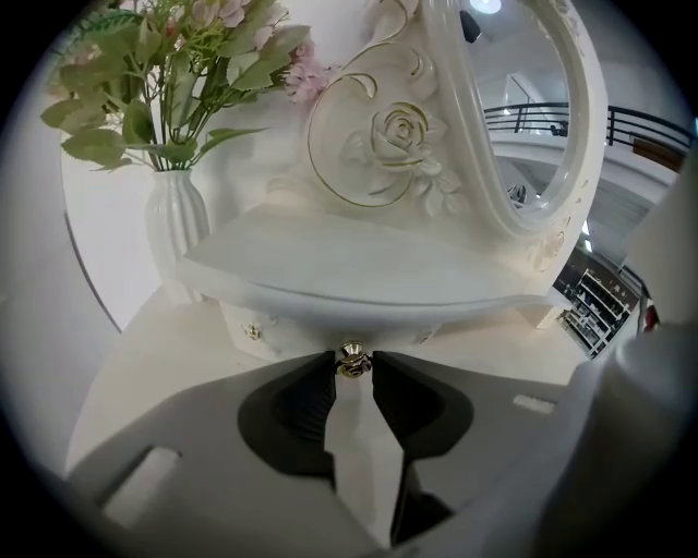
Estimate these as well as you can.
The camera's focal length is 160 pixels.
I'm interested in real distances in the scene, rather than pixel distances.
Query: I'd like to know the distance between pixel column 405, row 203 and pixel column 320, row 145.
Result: 4.2 inches.
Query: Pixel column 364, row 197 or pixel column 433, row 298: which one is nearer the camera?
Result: Pixel column 433, row 298.
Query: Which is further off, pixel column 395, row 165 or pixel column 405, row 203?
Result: Pixel column 405, row 203.
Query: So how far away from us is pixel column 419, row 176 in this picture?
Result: 6.1 inches.
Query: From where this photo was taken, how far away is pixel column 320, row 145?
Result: 4.9 inches.
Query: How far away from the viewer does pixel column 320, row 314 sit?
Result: 2.6 inches.
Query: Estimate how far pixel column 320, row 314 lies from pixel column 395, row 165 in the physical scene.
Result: 5.9 inches.
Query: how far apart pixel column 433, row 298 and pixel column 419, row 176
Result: 5.6 inches.
